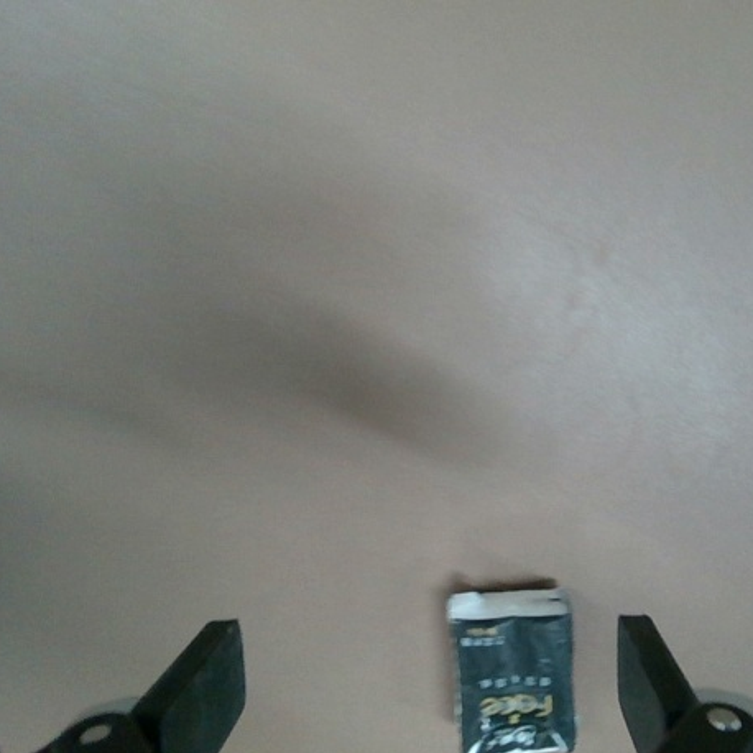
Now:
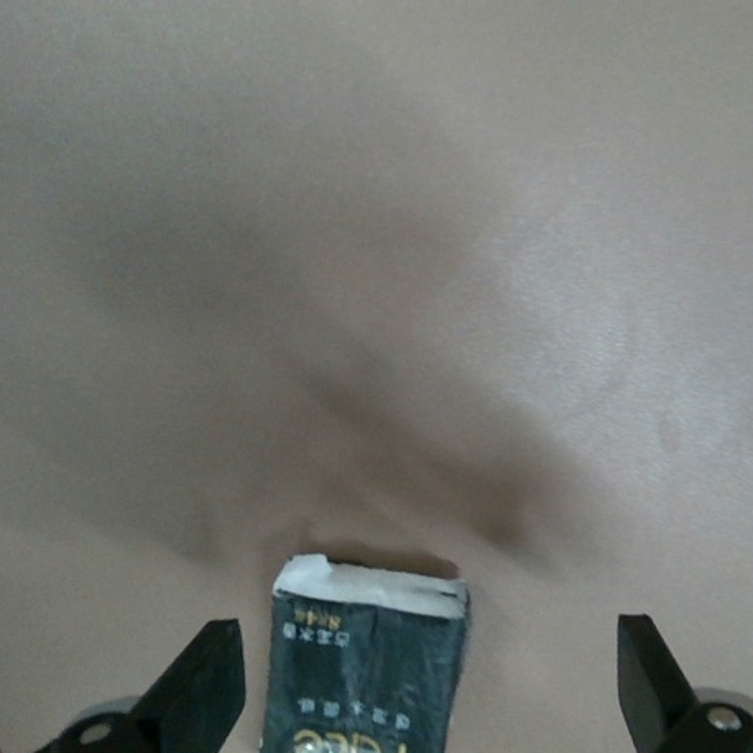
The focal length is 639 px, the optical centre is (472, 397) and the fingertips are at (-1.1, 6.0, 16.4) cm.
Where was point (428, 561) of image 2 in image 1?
[537, 580]
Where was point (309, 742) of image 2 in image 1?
[491, 705]
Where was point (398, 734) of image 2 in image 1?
[543, 689]
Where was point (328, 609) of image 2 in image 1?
[486, 624]
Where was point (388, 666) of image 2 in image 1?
[530, 651]
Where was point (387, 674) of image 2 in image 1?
[530, 656]
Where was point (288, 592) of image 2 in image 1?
[459, 619]
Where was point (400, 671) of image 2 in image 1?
[537, 652]
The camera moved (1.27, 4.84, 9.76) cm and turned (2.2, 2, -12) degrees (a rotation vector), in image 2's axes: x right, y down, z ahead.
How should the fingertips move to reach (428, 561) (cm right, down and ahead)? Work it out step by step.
Match in image 1: (537, 580)
Lens distortion: small
Without the rotation = (537, 580) rotated by (-2.2, -2, 12) degrees = (473, 614)
Disparity in y = 614 - 561 = 53 px
Pixels from centre = 614 - 397 = 217 px
Depth = (focal length × move down - pixels from centre × move ahead) / disparity = (639 × 4.84 - 217 × 9.76) / 53 = (3092.76 - 2117.92) / 53 = 974.84 / 53 = 18.4 cm
Right of the camera = (x - centre x) × depth / focal length = (428 - 472) × 18.4 / 639 = -1.3 cm
Down from the camera = (y - centre y) × depth / focal length = (561 - 397) × 18.4 / 639 = 4.7 cm
From the fingertips = (right, down, depth) - fingertips = (-1.3, 4.7, 18.4) - (-1.1, 6.0, 16.4) = (-0.2, -1.3, 2.0) cm
Between the fingers? no
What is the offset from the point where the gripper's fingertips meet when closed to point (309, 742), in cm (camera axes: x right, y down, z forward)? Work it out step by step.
Match in image 1: (491, 705)
Lens distortion: small
Without the rotation = (491, 705) rotated by (-2.2, -2, 12) degrees = (401, 731)
Disparity in x = 401 - 309 = 92 px
Pixels from centre = 401 - 472 = -71 px
Depth = (focal length × move right - pixels from centre × move ahead) / disparity = (639 × 1.27 - (-71) × 9.76) / 92 = (811.53 - (-692.96)) / 92 = 1504.49 / 92 = 16.4 cm
Right of the camera = (x - centre x) × depth / focal length = (309 - 472) × 16.4 / 639 = -4.2 cm
Down from the camera = (y - centre y) × depth / focal length = (742 - 397) × 16.4 / 639 = 8.9 cm
From the fingertips = (right, down, depth) - fingertips = (-4.2, 8.9, 16.4) - (-1.1, 6.0, 16.4) = (-3.1, 2.9, 0.0) cm
Between the fingers? no
